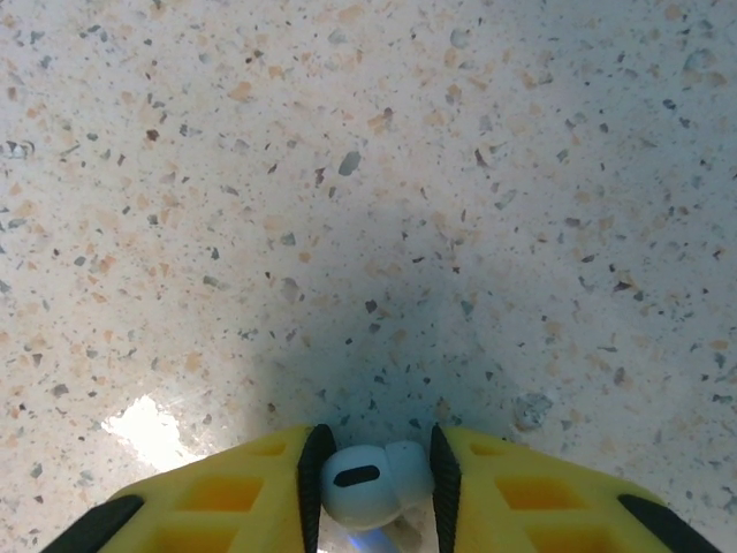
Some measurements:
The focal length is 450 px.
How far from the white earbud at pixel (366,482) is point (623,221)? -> I get 7.3 cm.
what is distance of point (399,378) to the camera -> Its depth is about 9.4 cm.
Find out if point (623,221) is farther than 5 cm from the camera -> yep
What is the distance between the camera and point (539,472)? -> 6.9 cm from the camera.
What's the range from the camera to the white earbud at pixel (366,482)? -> It's roughly 8.5 cm from the lens.
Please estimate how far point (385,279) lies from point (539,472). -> Close to 4.5 cm.
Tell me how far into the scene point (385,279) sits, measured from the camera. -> I'd say 9.3 cm.
